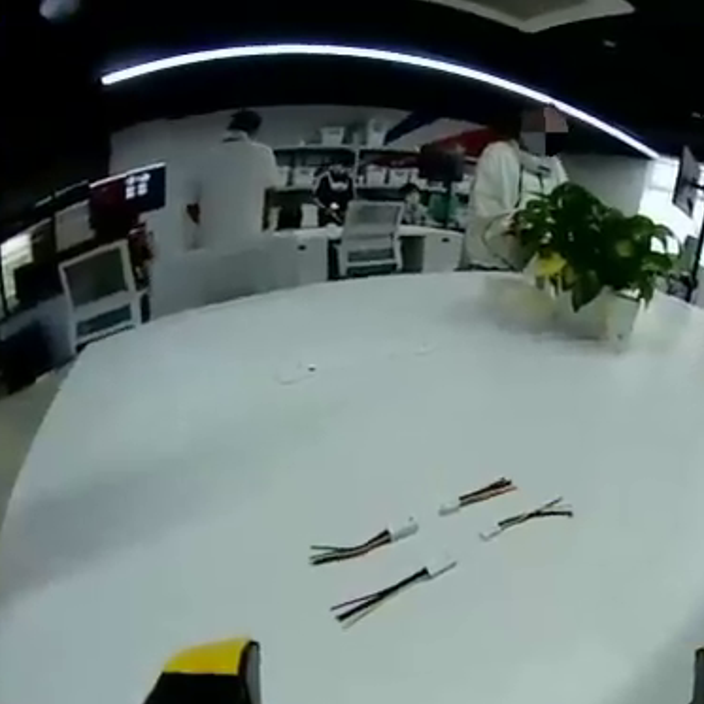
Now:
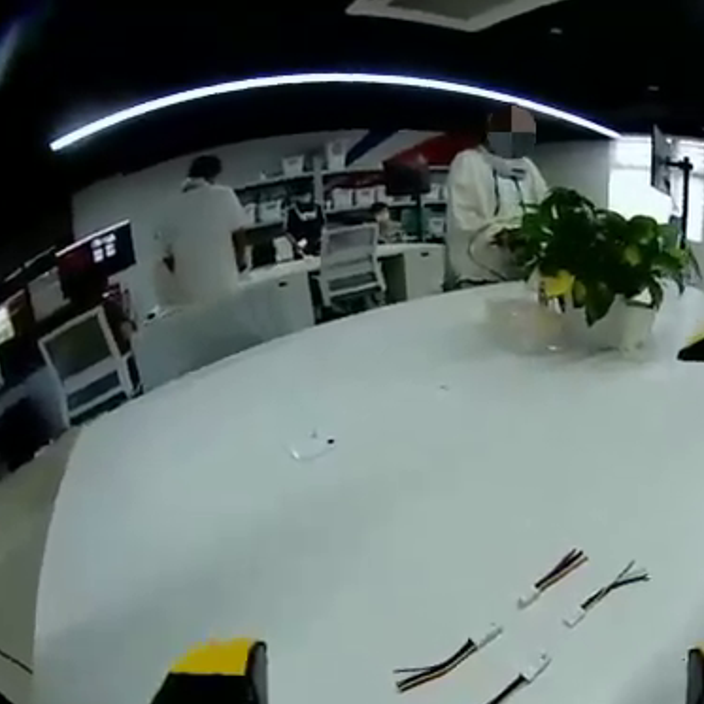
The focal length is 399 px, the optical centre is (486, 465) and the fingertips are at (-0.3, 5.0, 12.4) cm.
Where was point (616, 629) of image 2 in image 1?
[529, 550]
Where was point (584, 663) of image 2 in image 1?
[490, 571]
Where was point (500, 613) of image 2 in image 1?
[420, 514]
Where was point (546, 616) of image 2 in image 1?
[463, 525]
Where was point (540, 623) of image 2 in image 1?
[456, 530]
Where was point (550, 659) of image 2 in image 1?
[457, 562]
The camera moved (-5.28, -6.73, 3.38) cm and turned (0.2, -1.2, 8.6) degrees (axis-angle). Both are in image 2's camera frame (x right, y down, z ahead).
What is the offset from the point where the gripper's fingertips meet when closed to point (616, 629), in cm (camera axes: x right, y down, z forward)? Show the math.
Match in image 1: (529, 550)
Lens distortion: too large to triangulate
Estimated depth ~ 29.1 cm
Right of the camera ~ 10.5 cm
Down from the camera ~ 13.3 cm
Offset = (right, down, depth) - fingertips = (10.5, 13.3, 29.1) - (-0.3, 5.0, 12.4) = (10.8, 8.3, 16.7) cm
Between the fingers? no
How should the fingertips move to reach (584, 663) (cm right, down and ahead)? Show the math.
Match in image 1: (490, 571)
Lens distortion: too large to triangulate
Estimated depth ~ 26.9 cm
Right of the camera ~ 7.4 cm
Down from the camera ~ 15.0 cm
Offset = (right, down, depth) - fingertips = (7.4, 15.0, 26.9) - (-0.3, 5.0, 12.4) = (7.7, 10.0, 14.5) cm
Between the fingers? no
